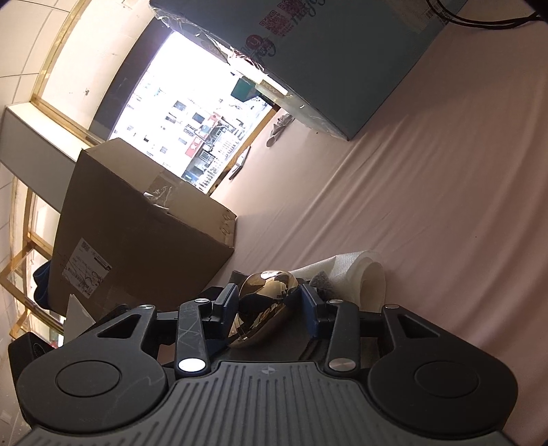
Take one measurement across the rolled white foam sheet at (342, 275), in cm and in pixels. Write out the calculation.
Actual size ≈ 2.6 cm
Edge pixels: (333, 295), (354, 252)
Size in pixels = √((354 − 333)² + (295 − 252)²) = 48 px
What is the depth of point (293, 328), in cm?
13.3
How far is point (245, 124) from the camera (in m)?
3.34
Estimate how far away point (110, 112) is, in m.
2.91
